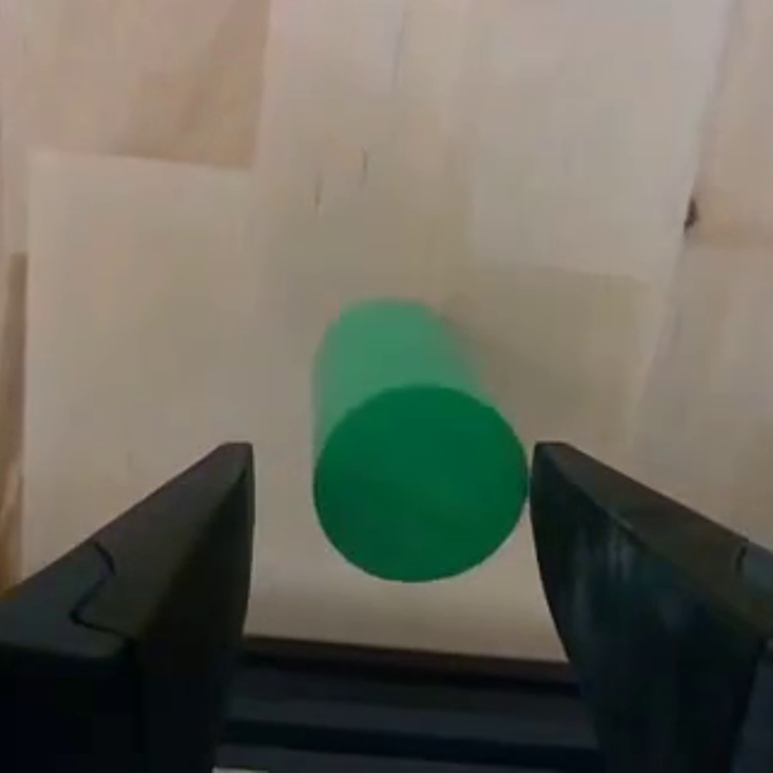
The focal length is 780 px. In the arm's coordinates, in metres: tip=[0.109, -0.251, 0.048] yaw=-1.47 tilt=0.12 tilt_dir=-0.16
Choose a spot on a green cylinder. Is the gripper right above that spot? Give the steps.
Green cylinder: at (417, 449)
Going straight down, the gripper lands at: (402, 481)
Offset right in the image: about 0.001 m
Offset up in the image: about 0.007 m
Image right, in the arm's axes = (cos(yaw), sin(yaw)) = (cos(-1.47), sin(-1.47)) = (0.101, -0.995)
Image up, in the arm's axes = (-sin(yaw), cos(yaw)) = (0.995, 0.101)
Move = offset right * image right + offset up * image up = 0.001 * (0.101, -0.995) + 0.007 * (0.995, 0.101) = (0.007, 0.000) m
Target = tip + move = (0.109, -0.251) + (0.007, 0.000) = (0.116, -0.251) m
Distance to move = sqrt(0.007^2 + 0.000^2) = 0.007 m
Lined up (within 0.02 m)? 0.007 < 0.02, so yes
